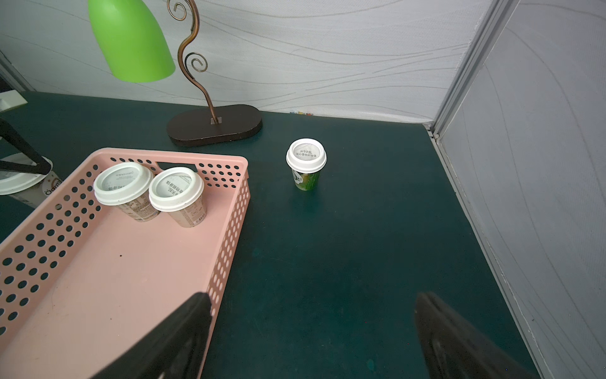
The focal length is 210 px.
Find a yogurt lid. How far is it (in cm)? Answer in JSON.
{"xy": [306, 154], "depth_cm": 38.5}
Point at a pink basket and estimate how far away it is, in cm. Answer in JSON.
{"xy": [98, 273], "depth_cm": 30.9}
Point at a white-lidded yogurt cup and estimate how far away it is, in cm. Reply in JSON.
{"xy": [177, 186], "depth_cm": 32.7}
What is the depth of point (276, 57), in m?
0.520
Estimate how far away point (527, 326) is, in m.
0.307
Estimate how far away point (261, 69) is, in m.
0.541
